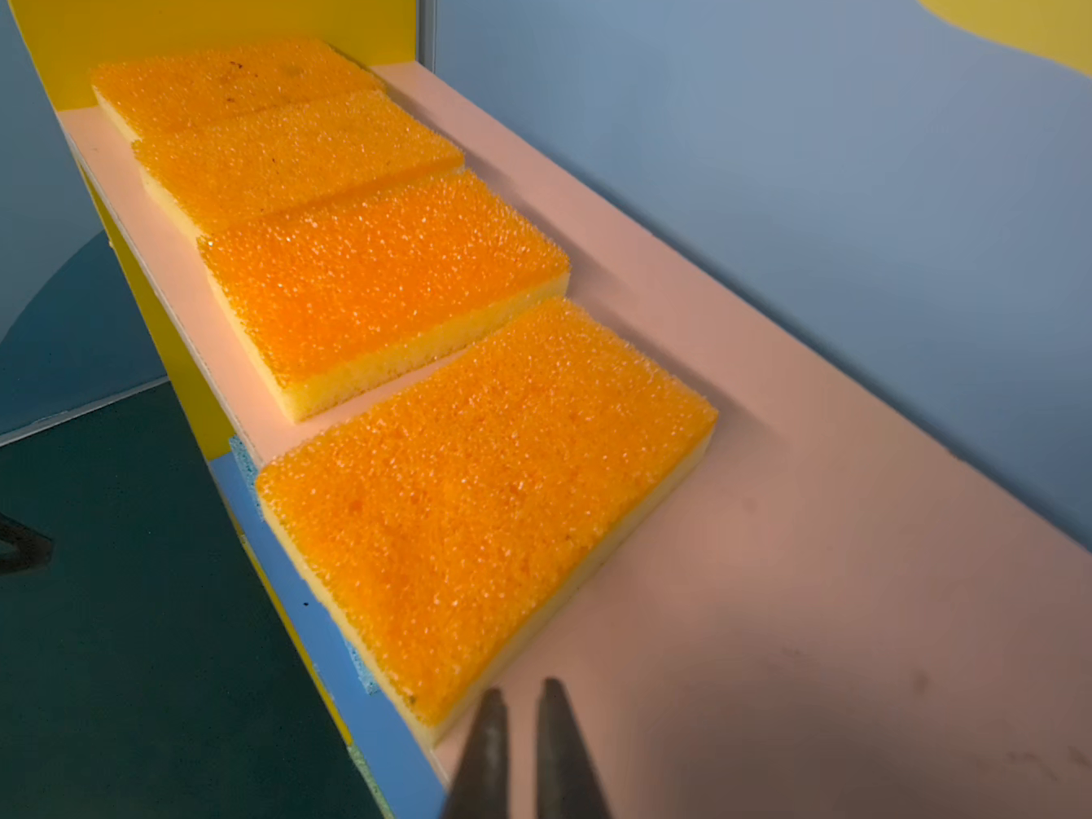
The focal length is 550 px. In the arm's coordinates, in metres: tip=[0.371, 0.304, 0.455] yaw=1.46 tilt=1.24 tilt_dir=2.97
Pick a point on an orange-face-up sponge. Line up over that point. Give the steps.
Orange-face-up sponge: pixel (445, 515)
Where the gripper would land: (494, 738)
Gap right in the picture ≈ -0.013 m
Gap up in the picture ≈ 0.045 m
Picture right, in the arm's axes = (cos(yaw), sin(yaw)) = (cos(1.46), sin(1.46)) = (0.111, 0.994)
Picture up, in the arm's axes = (-sin(yaw), cos(yaw)) = (-0.994, 0.111)
Move = gap right × picture right + gap up × picture up = -0.013 × (0.111, 0.994) + 0.045 × (-0.994, 0.111) = (-0.046, -0.008) m
Target = tip + move = (0.371, 0.304) + (-0.046, -0.008) = (0.325, 0.296) m
Length of the move = √((-0.046)² + (-0.008)²) = 0.047 m
Lined up before the move (within 0.02 m)? 0.047 ≥ 0.02, so no
